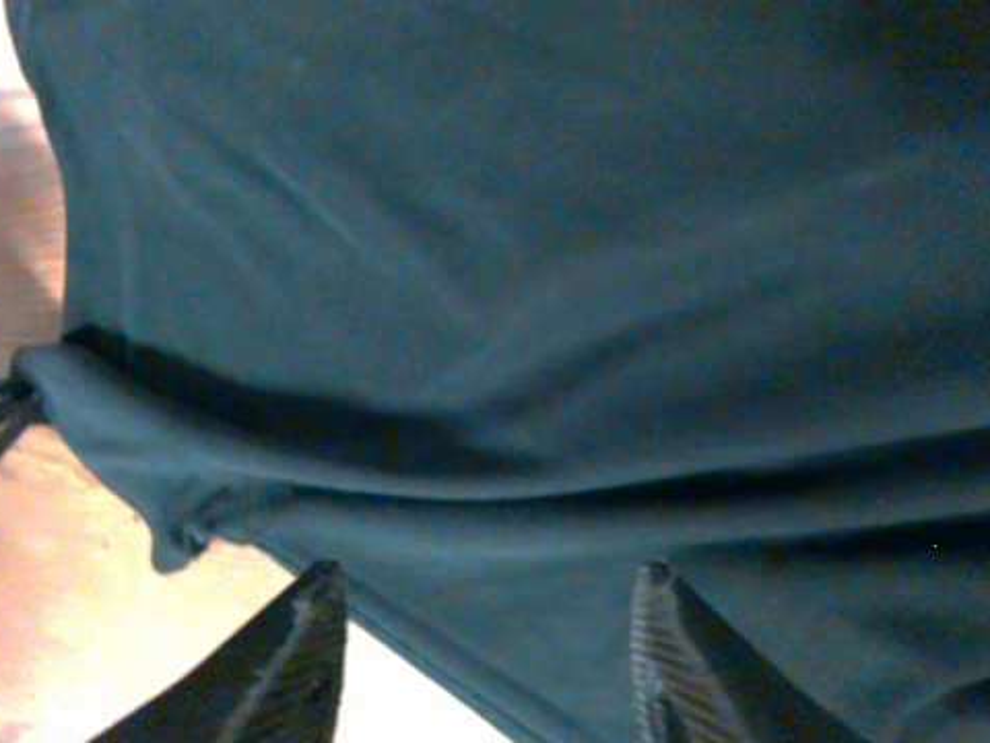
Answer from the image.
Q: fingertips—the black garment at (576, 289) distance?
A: 0.16 m.
